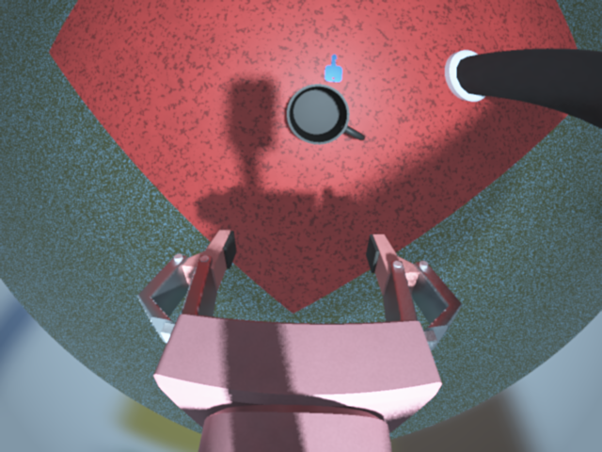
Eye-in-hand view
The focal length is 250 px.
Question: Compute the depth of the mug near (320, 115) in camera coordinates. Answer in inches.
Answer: 14.3 inches

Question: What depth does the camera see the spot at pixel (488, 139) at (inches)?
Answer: 14.3 inches

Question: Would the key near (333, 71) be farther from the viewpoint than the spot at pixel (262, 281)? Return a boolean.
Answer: False

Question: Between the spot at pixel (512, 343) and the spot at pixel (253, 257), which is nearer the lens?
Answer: The spot at pixel (253, 257)

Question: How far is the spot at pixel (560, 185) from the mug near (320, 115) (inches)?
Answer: 68.0 inches

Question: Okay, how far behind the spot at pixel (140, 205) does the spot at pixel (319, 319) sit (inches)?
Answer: 12.7 inches

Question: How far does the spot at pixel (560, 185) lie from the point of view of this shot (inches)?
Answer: 38.4 inches

